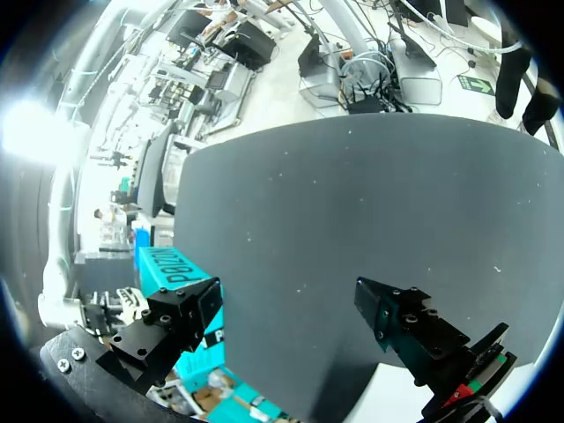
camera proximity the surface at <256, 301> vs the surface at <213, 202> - the surface at <256, 301>
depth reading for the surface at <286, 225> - 13 inches
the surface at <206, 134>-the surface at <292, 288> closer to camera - the surface at <292, 288>
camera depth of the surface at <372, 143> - 9 inches
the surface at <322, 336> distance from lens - 10 inches
